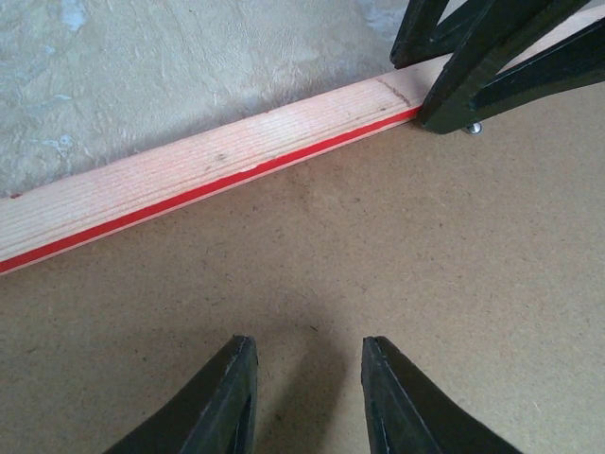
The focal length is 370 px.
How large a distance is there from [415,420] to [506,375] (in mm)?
73

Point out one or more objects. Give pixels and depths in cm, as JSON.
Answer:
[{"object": "backing board", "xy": [331, 246], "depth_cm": 11.5}]

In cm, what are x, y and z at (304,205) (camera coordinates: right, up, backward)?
(0.0, 0.7, -11.7)

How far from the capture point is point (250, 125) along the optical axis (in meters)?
0.11

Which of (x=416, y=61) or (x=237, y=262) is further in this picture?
(x=416, y=61)

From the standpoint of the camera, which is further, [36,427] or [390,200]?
[390,200]

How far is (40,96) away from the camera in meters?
0.12

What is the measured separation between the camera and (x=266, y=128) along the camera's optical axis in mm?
109

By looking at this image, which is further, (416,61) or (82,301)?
(416,61)

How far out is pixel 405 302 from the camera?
0.372 feet

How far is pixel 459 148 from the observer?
0.444 ft

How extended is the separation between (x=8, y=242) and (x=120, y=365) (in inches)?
1.61

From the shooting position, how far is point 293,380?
0.10m

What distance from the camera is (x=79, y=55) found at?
127 millimetres

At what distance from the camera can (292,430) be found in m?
0.10

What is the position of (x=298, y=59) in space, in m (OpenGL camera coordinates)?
(-0.002, 0.066, -0.143)

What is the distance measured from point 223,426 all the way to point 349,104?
95 mm

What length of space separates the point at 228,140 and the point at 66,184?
4.4cm
